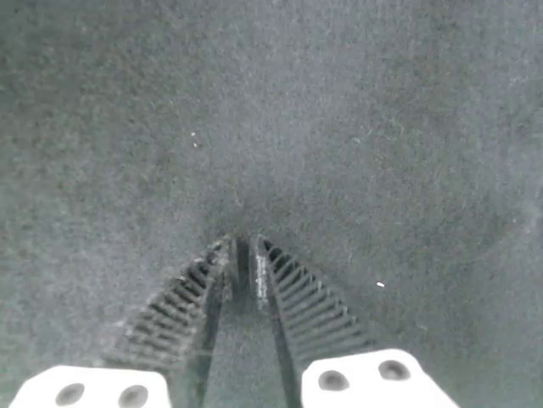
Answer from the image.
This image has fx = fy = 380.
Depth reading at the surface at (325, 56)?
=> 12.5 cm
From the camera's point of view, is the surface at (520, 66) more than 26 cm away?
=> no
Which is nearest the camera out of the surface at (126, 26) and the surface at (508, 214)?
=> the surface at (126, 26)
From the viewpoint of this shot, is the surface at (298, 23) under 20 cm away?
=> yes
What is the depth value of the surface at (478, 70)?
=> 13.4 cm
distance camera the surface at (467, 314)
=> 14.2 cm
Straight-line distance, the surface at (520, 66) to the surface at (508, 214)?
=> 5.2 cm
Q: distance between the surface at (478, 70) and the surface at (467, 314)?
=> 8.7 cm
